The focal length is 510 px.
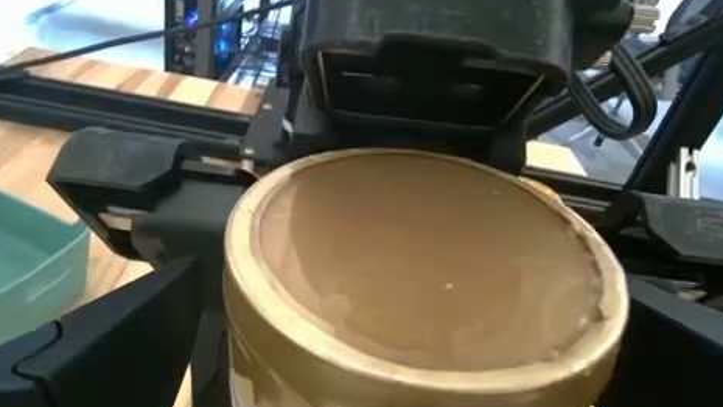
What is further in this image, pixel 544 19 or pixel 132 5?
pixel 132 5

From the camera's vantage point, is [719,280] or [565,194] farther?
[565,194]

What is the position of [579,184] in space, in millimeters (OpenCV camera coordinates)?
(247, -22, 583)

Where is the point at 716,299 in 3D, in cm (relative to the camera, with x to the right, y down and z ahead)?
(8.7, 2.3, 12.7)

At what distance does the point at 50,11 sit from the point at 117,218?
11.673 ft

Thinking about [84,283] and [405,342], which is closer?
[405,342]

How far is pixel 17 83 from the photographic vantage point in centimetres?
52.5

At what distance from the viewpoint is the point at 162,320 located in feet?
0.28

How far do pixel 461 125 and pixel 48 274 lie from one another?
28.2 cm

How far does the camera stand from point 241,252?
0.07 m

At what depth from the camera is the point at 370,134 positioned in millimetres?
123

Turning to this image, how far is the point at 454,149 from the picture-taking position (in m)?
0.12

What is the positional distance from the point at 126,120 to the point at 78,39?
2676 millimetres

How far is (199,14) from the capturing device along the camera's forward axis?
66.37 inches

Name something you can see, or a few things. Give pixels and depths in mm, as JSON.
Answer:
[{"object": "jar", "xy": [420, 295], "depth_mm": 75}]

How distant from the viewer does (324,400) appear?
62 mm

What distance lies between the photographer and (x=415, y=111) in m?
0.12
